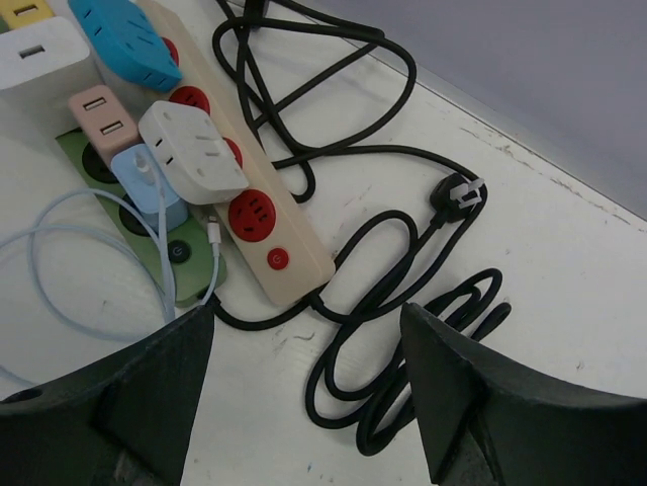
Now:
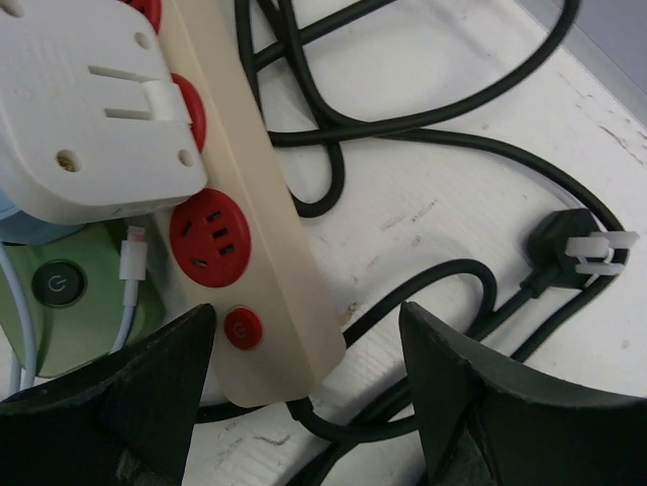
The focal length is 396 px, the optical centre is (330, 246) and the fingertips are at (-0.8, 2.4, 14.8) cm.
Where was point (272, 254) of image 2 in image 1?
[288, 216]
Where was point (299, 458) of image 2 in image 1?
[323, 346]
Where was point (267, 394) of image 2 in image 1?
[297, 292]
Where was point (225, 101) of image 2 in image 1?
[249, 145]
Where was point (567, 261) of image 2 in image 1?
[452, 203]
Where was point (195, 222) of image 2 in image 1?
[243, 208]
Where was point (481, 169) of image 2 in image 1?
[394, 163]
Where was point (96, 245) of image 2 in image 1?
[192, 230]
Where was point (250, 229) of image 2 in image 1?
[274, 205]
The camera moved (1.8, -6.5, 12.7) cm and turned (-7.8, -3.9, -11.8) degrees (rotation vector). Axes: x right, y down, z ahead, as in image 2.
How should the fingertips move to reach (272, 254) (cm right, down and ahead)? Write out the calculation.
Same point in image 1: (288, 216)
Lens distortion: small
Without the rotation = (288, 216) rotated by (7.8, 3.9, 11.8) degrees = (327, 156)
Shift in y = 156 - 254 = -98 px
Pixels from centre = 156 - 246 = -90 px
Depth = (focal length × move down - pixels from centre × move ahead) / shift = (396 × (-6.5) - (-90) × 12.7) / (-98) = (-2574 - (-1143)) / (-98) = -1431 / (-98) = 14.6 cm
Right of the camera = (x - centre x) × depth / focal length = (272 - 330) × 14.6 / 396 = -2.1 cm
Down from the camera = (y - centre y) × depth / focal length = (254 - 246) × 14.6 / 396 = 0.3 cm
From the fingertips = (right, down, depth) - fingertips = (-2.1, 0.3, 14.6) - (-0.8, 2.4, 14.8) = (-1.3, -2.1, -0.2) cm
If I closed now, would that point be between the fingertips? maybe
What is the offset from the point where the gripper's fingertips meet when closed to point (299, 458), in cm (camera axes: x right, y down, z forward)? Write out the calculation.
Same point in image 1: (323, 346)
Lens distortion: small
Without the rotation = (323, 346) rotated by (7.8, 3.9, 11.8) degrees = (335, 290)
Shift in y = 290 - 458 = -168 px
Pixels from centre = 290 - 246 = 44 px
Depth = (focal length × move down - pixels from centre × move ahead) / shift = (396 × (-6.5) - 44 × 12.7) / (-168) = (-2574 - 558.8) / (-168) = -3132.8 / (-168) = 18.6 cm
Right of the camera ≈ -1.4 cm
Down from the camera ≈ 10.1 cm
From the fingertips = (right, down, depth) - fingertips = (-1.4, 10.1, 18.6) - (-0.8, 2.4, 14.8) = (-0.6, 7.7, 3.8) cm
If I closed now, would that point be between the fingertips? no
